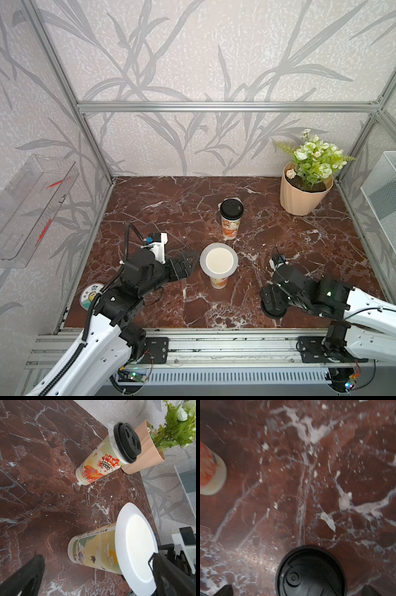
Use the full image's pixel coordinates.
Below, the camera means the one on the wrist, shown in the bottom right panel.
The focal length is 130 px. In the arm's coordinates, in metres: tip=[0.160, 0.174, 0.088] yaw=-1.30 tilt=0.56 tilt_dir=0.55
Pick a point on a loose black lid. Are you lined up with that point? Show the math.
Loose black lid: at (311, 584)
Where the gripper would land: (305, 564)
Gap right in the picture ≈ 0.007 m
Gap up in the picture ≈ -0.021 m
Picture right, in the arm's axes = (cos(yaw), sin(yaw)) = (cos(-1.30), sin(-1.30)) = (0.267, -0.964)
Picture up, in the arm's axes = (-sin(yaw), cos(yaw)) = (0.964, 0.267)
Move = gap right * picture right + gap up * picture up = 0.007 * (0.267, -0.964) + (-0.021) * (0.964, 0.267) = (-0.018, -0.012) m
Goal = tip + move = (0.160, 0.174) + (-0.018, -0.012) = (0.142, 0.162) m
Distance to move = sqrt((-0.018)^2 + (-0.012)^2) = 0.022 m
Lined up (within 0.02 m)? 0.022 >= 0.02, so no
